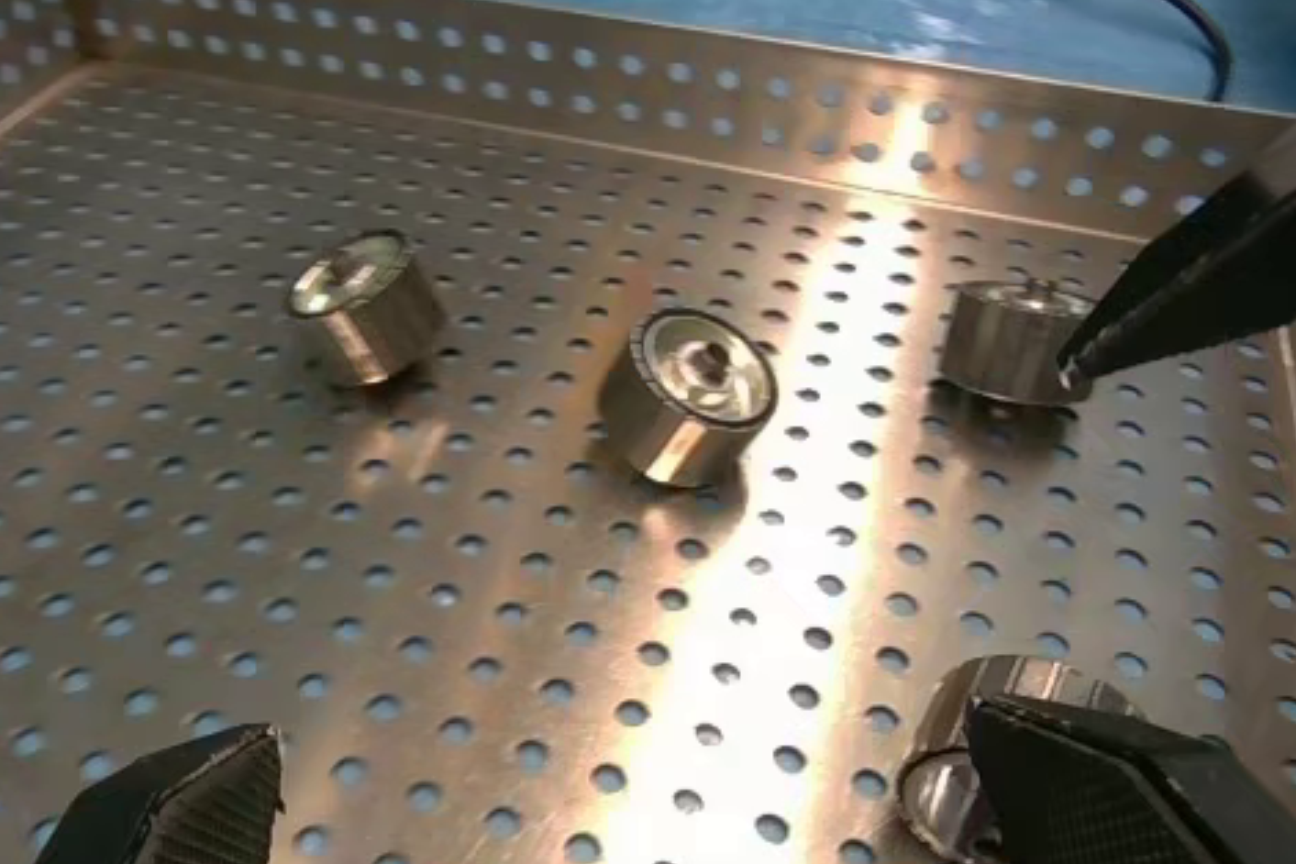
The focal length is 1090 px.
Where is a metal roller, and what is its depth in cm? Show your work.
Location: (689, 397)
Edges: (638, 468), (732, 329)
Span in the image = sqrt((732 - 638)^2 + (468 - 329)^2) = 168 px
Real span: about 4.3 cm
Depth = focal length * real span / span in the image = 1090 * 4.3 / 168 = 27.9 cm
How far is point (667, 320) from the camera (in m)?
0.28
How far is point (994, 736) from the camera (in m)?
0.10
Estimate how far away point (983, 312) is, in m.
0.28
